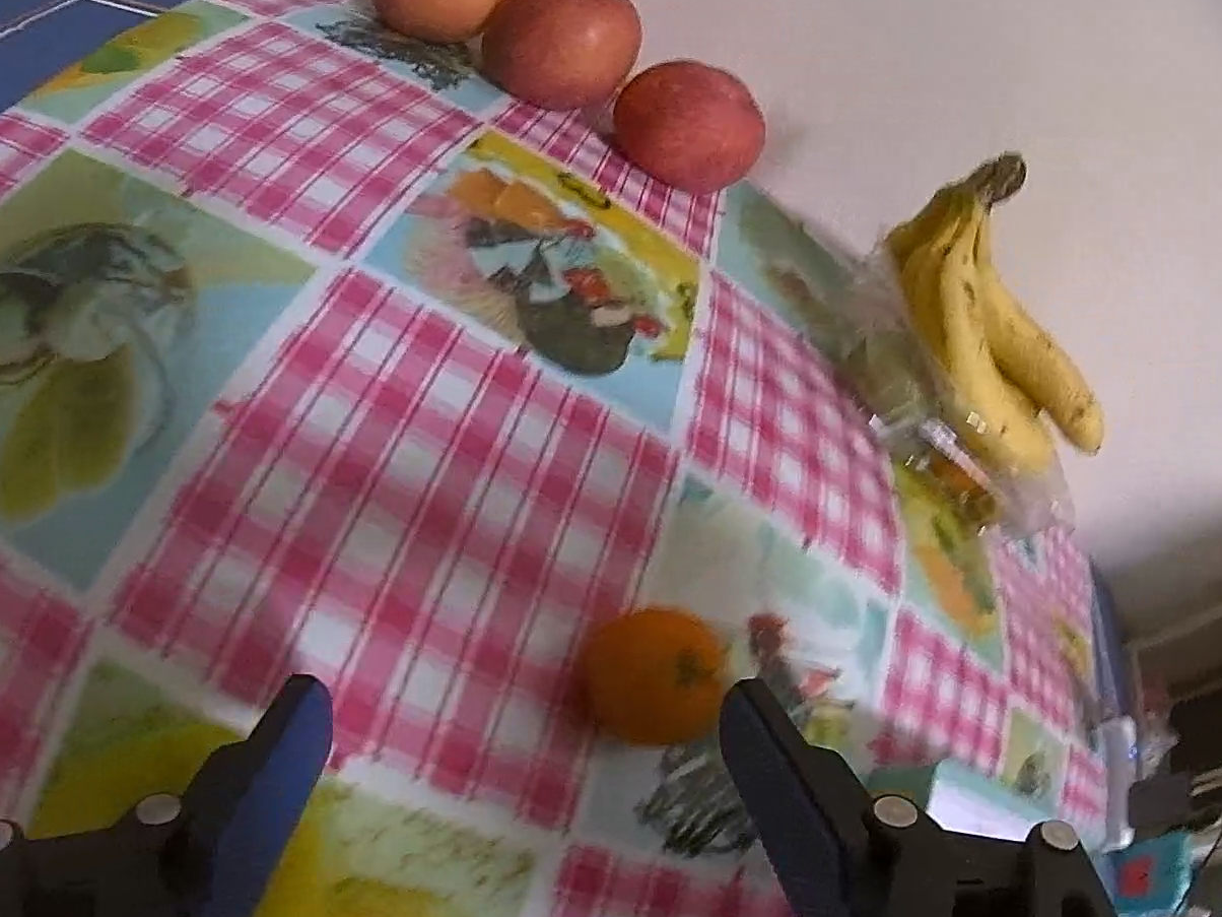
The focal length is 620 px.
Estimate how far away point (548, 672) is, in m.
0.16
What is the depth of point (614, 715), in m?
0.14
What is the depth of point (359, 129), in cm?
20.1
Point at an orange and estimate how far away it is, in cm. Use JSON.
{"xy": [655, 667], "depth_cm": 14.0}
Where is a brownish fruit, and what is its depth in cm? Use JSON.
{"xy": [564, 39], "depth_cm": 23.0}
